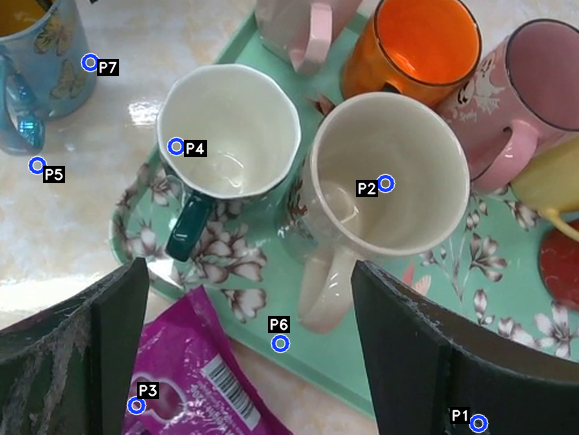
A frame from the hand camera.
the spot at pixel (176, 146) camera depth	26.2 cm
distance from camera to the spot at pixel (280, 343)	35.4 cm
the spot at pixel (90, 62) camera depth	33.3 cm
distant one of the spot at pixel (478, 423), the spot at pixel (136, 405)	the spot at pixel (136, 405)
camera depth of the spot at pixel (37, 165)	34.1 cm
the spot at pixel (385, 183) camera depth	32.4 cm
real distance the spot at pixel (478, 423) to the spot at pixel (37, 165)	35.9 cm
